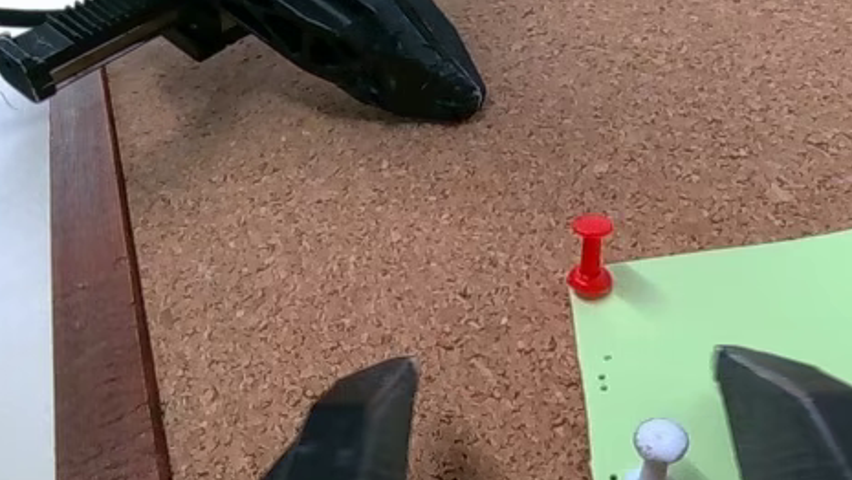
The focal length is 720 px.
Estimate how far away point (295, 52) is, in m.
0.174
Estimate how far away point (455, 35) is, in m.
0.171
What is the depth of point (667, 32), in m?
0.181
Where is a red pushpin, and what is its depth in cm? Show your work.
Location: (590, 281)
Edge pixels: (589, 215), (589, 299)
Size in pixels = 299 - 215 = 84 px
Actual size ≈ 1.5 cm
Depth = focal length * actual size / size in pixels = 720 * 1.5 / 84 = 12.9 cm
